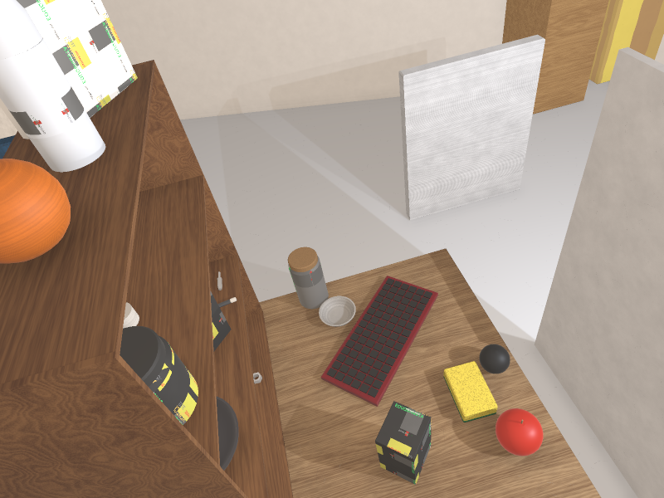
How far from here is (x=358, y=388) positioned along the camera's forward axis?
897 mm

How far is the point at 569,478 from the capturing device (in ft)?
2.443

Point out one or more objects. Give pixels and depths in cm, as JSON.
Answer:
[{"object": "box", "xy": [404, 441], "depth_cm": 71.2}, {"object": "keyboard", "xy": [380, 339], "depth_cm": 96.6}]

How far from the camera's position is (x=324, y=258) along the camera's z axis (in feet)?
6.854

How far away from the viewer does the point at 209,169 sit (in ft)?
9.093

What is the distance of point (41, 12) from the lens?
48.1 cm

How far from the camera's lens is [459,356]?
3.048ft

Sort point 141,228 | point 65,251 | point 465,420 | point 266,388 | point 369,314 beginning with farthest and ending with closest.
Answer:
point 369,314
point 266,388
point 465,420
point 141,228
point 65,251

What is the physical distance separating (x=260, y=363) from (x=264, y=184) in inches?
67.64

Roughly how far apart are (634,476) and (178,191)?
1386 mm

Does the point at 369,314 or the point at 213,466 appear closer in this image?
the point at 213,466

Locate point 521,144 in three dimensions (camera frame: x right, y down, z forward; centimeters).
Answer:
(84.4, -46.7, 202.1)

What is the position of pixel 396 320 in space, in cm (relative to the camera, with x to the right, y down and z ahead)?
(14.1, 15.7, 99.4)

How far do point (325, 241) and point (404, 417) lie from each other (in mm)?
1471

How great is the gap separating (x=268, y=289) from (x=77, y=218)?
1616 mm

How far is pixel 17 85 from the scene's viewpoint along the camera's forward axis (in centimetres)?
40.5

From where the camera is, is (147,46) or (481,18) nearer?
(481,18)

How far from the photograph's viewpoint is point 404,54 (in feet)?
9.319
